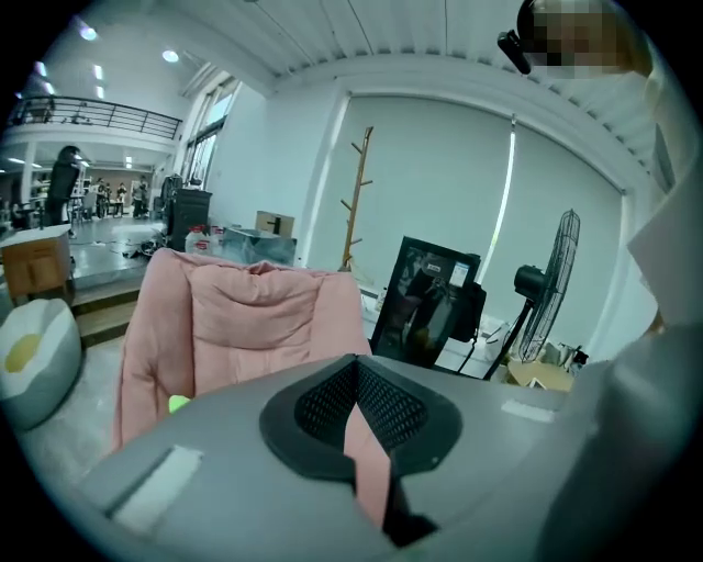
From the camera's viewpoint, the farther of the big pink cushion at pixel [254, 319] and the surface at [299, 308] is the surface at [299, 308].
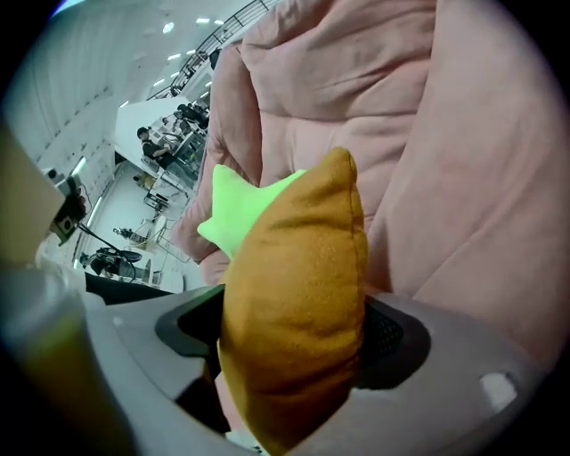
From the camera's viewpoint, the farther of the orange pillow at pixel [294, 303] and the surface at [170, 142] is the surface at [170, 142].
